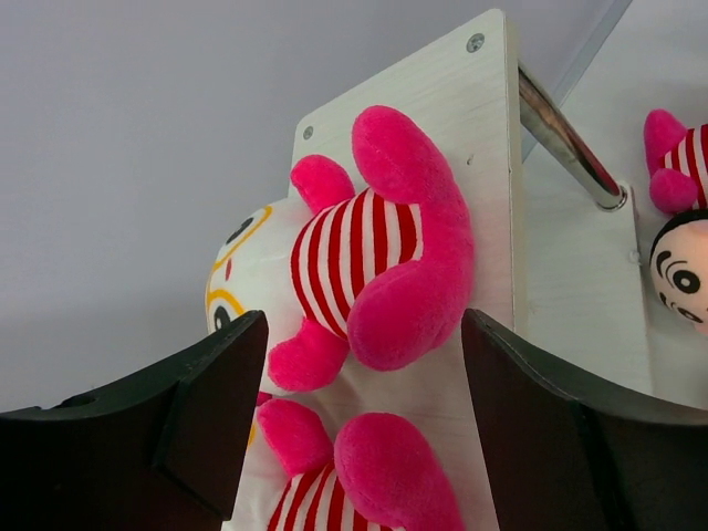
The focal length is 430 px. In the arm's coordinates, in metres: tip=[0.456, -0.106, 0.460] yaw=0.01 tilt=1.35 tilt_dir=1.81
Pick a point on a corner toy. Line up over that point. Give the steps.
Corner toy: at (677, 148)
Going straight down, the gripper lands at: (382, 326)
Error right in the image ~ 0.063 m
Error up in the image ~ 0.234 m
Image right, in the arm's axes = (cos(yaw), sin(yaw)) = (cos(0.01), sin(0.01)) = (1.000, 0.010)
Image up, in the arm's axes = (-sin(yaw), cos(yaw)) = (-0.010, 1.000)
Move = error right * image right + error up * image up = 0.063 * (1.000, 0.010) + 0.234 * (-0.010, 1.000) = (0.061, 0.235) m
Goal = tip + move = (0.456, -0.106) + (0.061, 0.235) = (0.517, 0.129) m
Length of the move = sqrt(0.061**2 + 0.235**2) = 0.243 m
Lined up before moving (within 0.02 m)? 0.243 >= 0.02, so no
